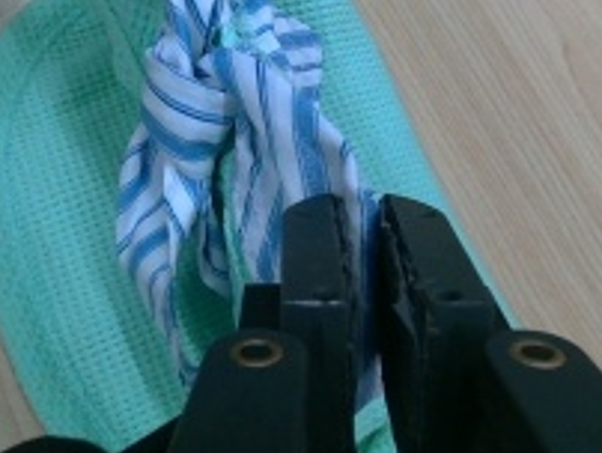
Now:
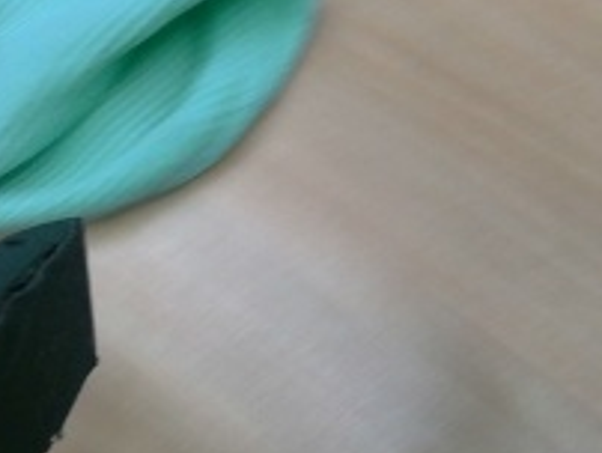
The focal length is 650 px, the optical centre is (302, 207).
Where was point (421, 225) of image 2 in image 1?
out of view
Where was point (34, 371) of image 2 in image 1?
on the gripper
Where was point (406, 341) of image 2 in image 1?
out of view
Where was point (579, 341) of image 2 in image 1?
out of view
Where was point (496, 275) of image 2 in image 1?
out of view
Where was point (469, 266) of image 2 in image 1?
out of view
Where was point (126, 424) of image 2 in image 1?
out of view
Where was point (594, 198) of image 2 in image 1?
out of view
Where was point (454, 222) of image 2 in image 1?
out of view
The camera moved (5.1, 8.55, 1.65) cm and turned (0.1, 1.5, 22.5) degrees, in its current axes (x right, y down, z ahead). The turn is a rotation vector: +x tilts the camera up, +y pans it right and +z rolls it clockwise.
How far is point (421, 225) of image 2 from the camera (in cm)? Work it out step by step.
Same point in image 1: out of view, so can't triangulate
Depth by eye ≈ 14.2 cm
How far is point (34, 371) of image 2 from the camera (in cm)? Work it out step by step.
Same point in image 1: it moves with the camera, so can't triangulate
Depth by eye ≈ 7.5 cm
